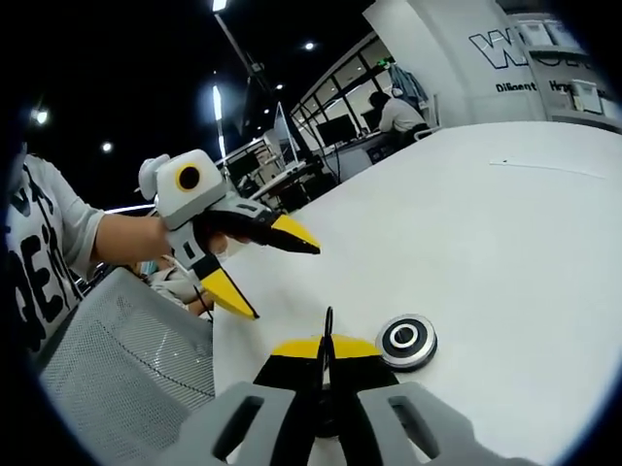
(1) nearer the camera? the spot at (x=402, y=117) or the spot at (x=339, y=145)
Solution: the spot at (x=402, y=117)
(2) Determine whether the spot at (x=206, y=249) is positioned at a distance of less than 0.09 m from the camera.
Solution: no
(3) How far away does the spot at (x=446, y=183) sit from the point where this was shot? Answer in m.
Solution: 0.31 m
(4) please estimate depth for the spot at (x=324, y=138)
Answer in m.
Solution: 2.35 m
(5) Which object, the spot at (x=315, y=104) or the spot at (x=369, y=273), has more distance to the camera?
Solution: the spot at (x=315, y=104)
